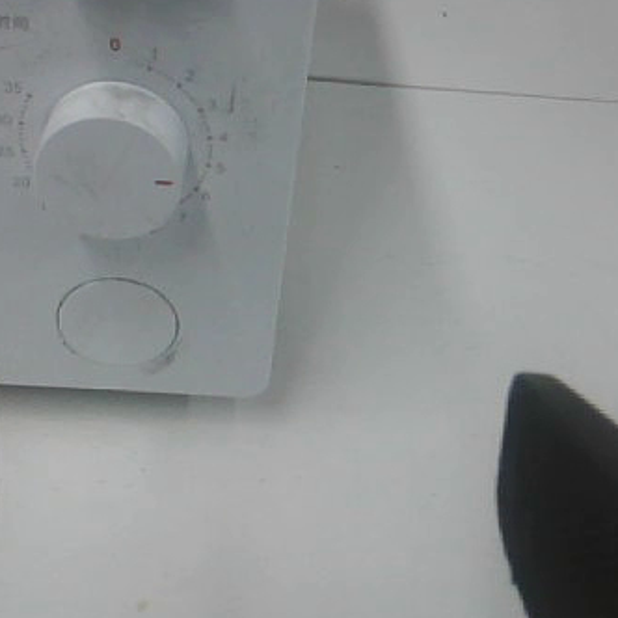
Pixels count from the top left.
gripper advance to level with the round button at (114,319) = 14 centimeters.
